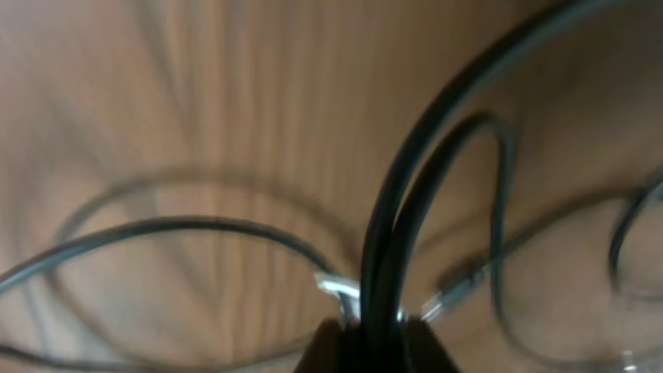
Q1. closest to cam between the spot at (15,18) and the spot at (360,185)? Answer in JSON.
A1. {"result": "spot at (15,18)"}

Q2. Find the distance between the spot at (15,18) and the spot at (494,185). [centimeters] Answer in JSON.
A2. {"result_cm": 16.3}

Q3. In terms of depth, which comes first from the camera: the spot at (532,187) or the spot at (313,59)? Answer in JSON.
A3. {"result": "spot at (313,59)"}

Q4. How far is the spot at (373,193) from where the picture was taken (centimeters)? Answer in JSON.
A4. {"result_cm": 18.1}

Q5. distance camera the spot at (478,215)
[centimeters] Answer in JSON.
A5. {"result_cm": 19.9}

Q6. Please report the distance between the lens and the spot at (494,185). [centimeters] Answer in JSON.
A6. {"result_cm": 18.7}

